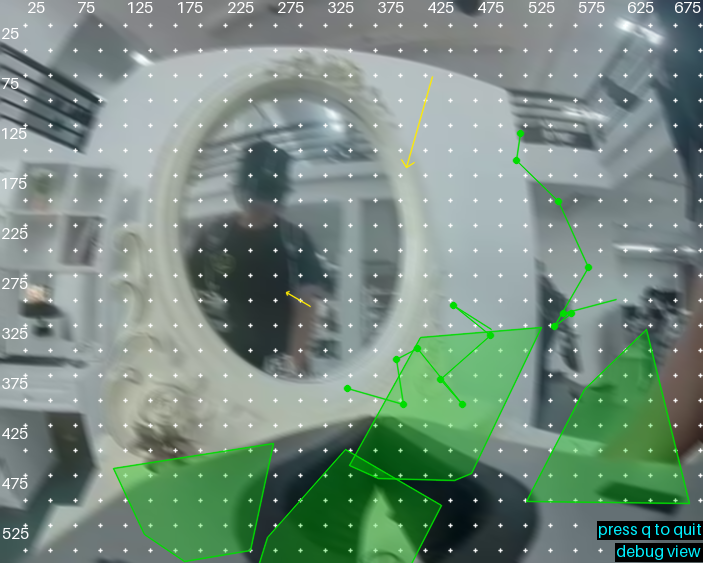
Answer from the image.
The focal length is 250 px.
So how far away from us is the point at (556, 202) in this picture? Looks like 2756 mm.
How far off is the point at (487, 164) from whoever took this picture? Roughly 800 mm from the viewpoint.
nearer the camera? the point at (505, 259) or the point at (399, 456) The nearer one is the point at (399, 456).
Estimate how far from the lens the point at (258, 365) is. Somewhere near 375 mm.
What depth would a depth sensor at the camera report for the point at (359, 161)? Roughly 557 mm.
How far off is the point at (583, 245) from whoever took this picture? 2956 mm from the camera.
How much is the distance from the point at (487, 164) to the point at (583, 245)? About 3736 mm, straight-line.
